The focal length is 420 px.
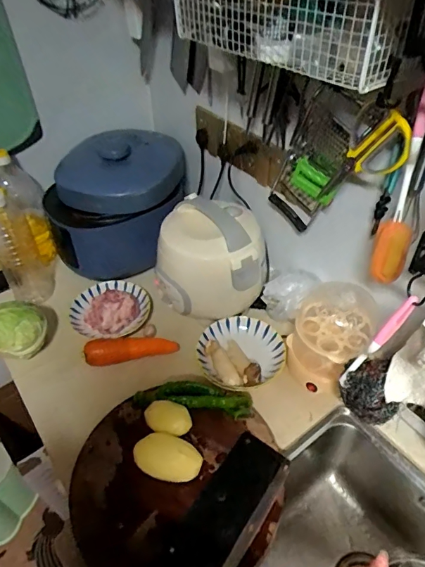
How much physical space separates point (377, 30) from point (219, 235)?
1.484 ft

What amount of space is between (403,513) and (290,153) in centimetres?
70.8

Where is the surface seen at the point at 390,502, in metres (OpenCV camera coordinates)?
(0.346, 0.425, 0.806)

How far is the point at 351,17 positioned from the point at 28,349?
74.8cm

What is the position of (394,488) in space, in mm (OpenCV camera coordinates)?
(355, 401, 813)

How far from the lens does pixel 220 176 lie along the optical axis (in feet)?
3.123

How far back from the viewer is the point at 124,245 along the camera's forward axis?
93.9 cm

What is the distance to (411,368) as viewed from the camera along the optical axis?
563 millimetres

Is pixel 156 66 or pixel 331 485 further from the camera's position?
pixel 156 66

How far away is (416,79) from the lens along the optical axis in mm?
521

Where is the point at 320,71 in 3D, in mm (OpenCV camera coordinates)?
(125, -246, 482)

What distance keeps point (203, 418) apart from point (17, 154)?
0.732m

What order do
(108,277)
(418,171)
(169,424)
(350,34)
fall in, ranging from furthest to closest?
(108,277)
(169,424)
(418,171)
(350,34)

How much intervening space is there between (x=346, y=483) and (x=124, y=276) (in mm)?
675

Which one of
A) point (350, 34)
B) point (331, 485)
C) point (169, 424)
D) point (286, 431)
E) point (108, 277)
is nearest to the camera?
point (350, 34)

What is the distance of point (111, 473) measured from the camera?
2.125 feet

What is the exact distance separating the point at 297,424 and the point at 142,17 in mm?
914

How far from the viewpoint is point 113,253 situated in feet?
3.131

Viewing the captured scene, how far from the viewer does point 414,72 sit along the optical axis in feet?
1.665

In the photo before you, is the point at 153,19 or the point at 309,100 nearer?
the point at 309,100

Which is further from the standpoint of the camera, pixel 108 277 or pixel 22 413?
pixel 22 413

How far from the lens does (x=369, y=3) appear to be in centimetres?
39.7

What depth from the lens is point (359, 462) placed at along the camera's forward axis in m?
0.849
